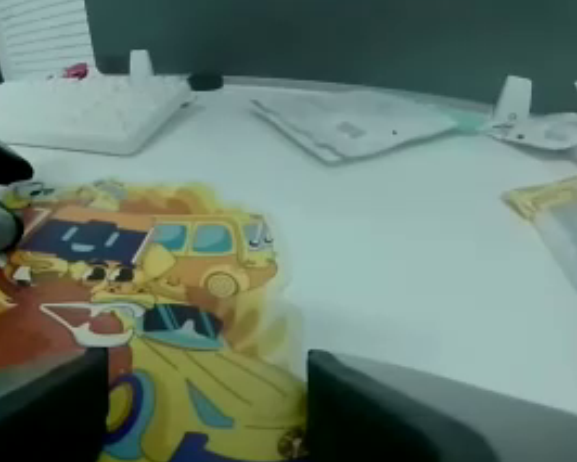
Q1. How far off is pixel (218, 46) from whoever took this picture (m)?
A1. 0.417 meters.

Q2. From where the camera stands, is pixel (202, 358) or pixel (398, 27) closer?
A2. The nearer one is pixel (202, 358).

Q3. Tell me if pixel (61, 14) is farther away than pixel (59, 209). Yes or no?
A3. yes

Q4. Depth ordering question: pixel (94, 335) in front of pixel (432, 96) relative to the camera? Yes or no?
A4. yes

